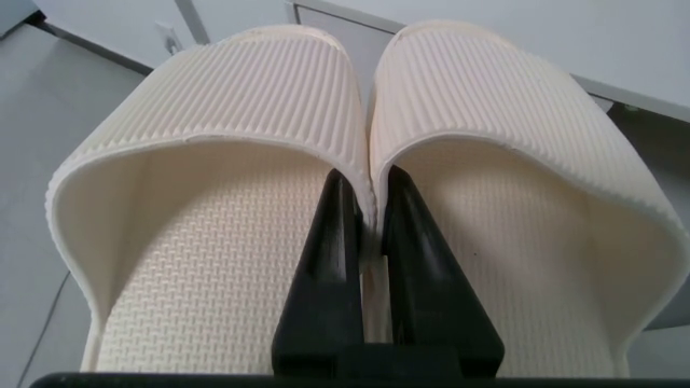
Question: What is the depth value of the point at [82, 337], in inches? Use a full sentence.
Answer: The camera sees the point at [82, 337] at a depth of 33.7 inches.

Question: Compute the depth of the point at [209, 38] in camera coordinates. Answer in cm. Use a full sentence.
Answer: From where the picture was taken, the point at [209, 38] is about 81.3 centimeters away.

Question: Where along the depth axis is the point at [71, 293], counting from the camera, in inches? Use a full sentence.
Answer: The camera is separated from the point at [71, 293] by 35.8 inches.

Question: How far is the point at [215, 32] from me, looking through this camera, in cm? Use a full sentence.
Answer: In this image, the depth of the point at [215, 32] is roughly 78.9 centimeters.

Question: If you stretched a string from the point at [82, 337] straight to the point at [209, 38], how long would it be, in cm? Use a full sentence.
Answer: The point at [82, 337] and the point at [209, 38] are 78.8 centimeters apart.

